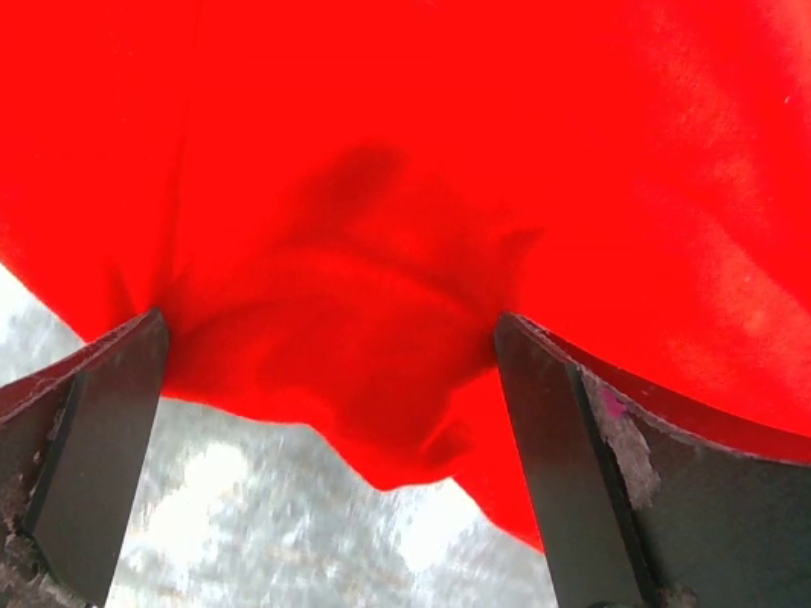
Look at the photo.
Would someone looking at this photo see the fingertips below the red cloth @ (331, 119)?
yes
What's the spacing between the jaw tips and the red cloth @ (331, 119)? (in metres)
0.053 m
